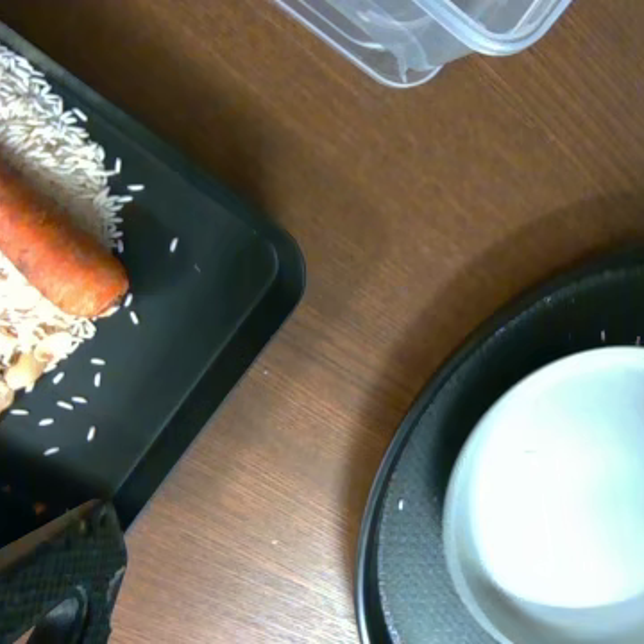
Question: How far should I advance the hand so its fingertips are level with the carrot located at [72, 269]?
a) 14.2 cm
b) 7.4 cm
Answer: a)

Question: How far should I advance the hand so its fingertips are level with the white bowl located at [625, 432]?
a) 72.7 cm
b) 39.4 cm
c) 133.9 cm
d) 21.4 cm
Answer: d)

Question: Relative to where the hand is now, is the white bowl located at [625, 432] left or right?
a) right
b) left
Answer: a)

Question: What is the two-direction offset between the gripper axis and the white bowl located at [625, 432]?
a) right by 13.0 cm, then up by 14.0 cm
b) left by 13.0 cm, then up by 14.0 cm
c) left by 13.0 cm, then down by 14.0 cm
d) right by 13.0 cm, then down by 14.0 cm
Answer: d)

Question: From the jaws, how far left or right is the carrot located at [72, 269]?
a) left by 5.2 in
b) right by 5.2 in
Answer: a)

